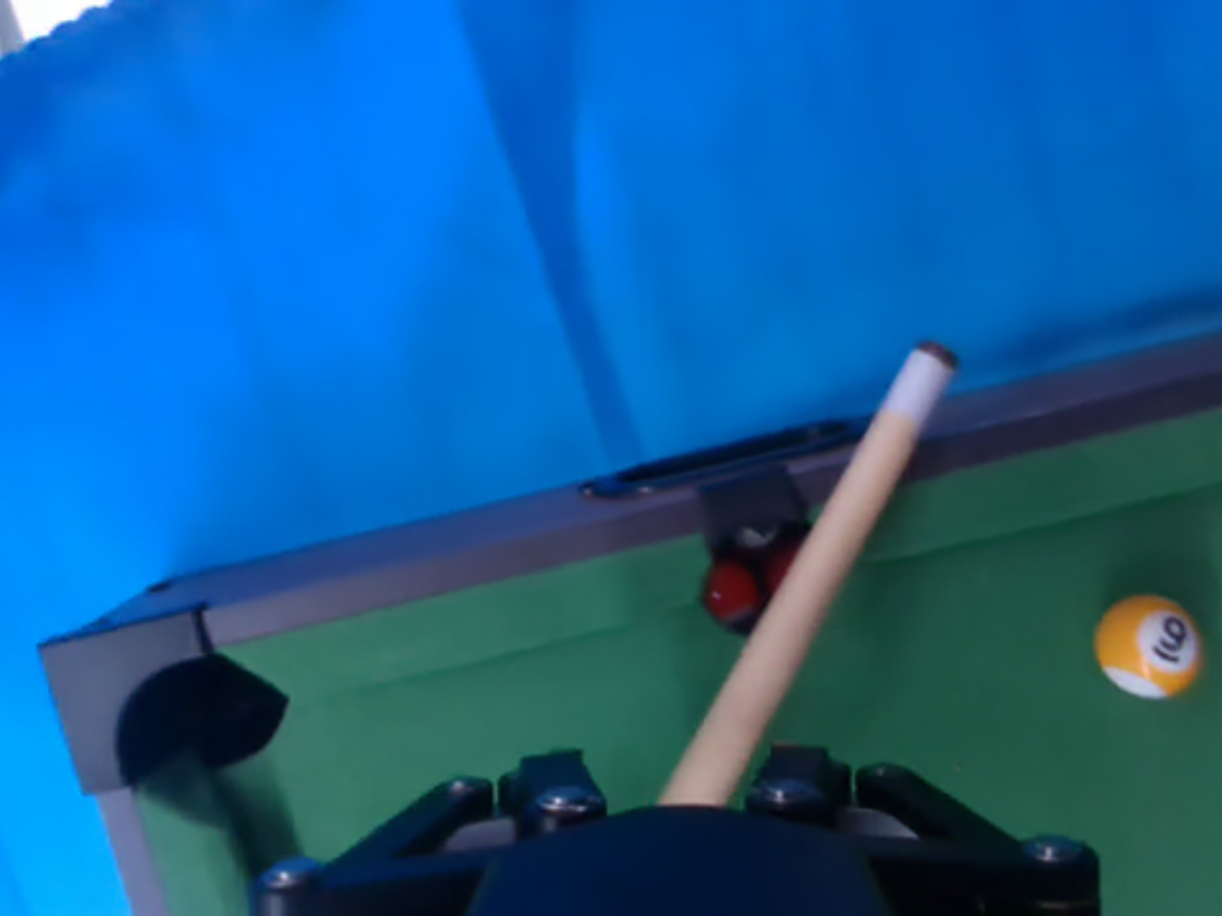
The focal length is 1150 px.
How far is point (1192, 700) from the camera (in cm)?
31.3
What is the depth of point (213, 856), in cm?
28.6
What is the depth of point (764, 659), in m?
0.276
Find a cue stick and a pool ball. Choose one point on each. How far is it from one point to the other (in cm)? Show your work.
Cue stick: at (758, 679), depth: about 27.6 cm
Pool ball: at (1151, 651), depth: about 28.5 cm
Difference in the image plane: about 9.7 cm
Depth difference = 28.5 - 27.6 = 0.9 cm
Distance = sqrt(difference in the image plane^2 + depth difference^2) = sqrt(9.7^2 + 0.9^2) = 9.7 cm
